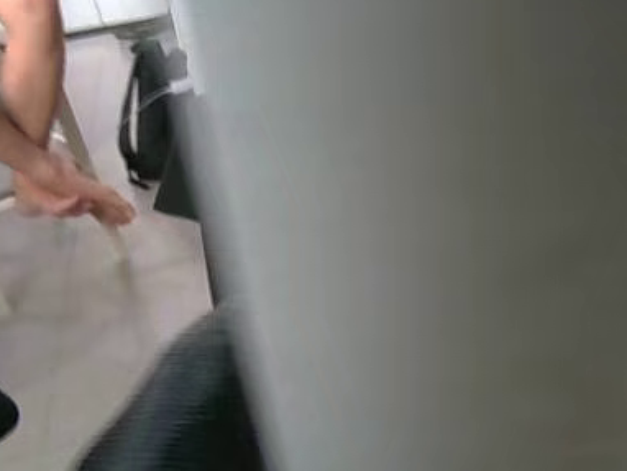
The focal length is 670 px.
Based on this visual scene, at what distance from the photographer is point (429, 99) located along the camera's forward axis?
0.052 m

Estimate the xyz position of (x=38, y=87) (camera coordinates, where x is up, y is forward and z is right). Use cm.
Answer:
(26.1, 125.3, -48.8)

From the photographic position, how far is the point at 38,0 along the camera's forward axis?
1.211m

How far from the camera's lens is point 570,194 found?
0.170 ft

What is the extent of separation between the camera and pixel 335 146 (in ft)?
0.188

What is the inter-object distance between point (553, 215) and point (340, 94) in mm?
20

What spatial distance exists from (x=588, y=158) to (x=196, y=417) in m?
0.042

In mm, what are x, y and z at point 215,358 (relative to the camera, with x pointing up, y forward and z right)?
(-13, 69, -10)

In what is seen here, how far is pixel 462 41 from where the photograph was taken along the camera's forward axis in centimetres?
5.0

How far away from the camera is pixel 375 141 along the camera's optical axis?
5.5 cm

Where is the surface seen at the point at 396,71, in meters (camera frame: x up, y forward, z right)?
(0.013, 0.053, 0.007)

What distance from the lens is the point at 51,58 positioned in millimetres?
1250

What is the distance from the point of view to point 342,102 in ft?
0.182

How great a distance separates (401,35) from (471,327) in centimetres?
2.5

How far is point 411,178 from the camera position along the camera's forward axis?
0.055 m
